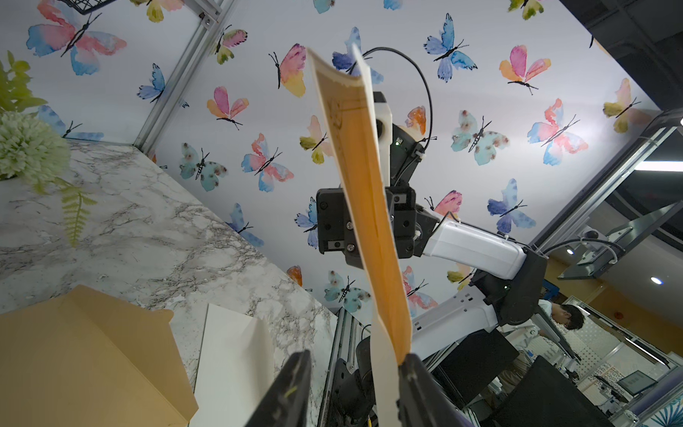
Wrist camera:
[request] Which of the spot at pixel column 299, row 253 and the spot at pixel column 271, row 309 is at the greater distance from the camera?
[reply] The spot at pixel column 299, row 253
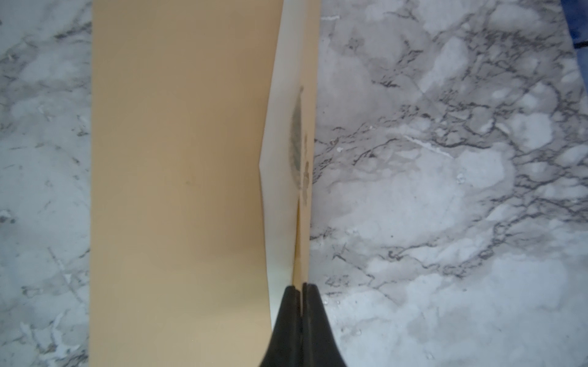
[request] Which of the spot at pixel column 323, row 350 and the spot at pixel column 492, row 263 is at the greater distance from the camera?
[reply] The spot at pixel column 492, row 263
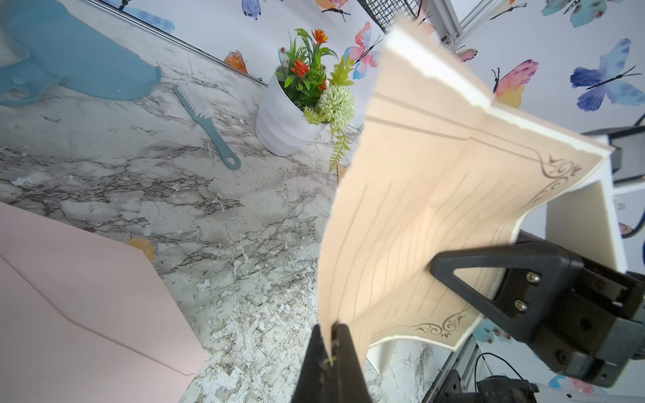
[request] Which of the spot at pixel column 202, row 352 and the spot at pixel column 585, row 321 is at the greater distance from the camera?
[reply] The spot at pixel column 202, row 352
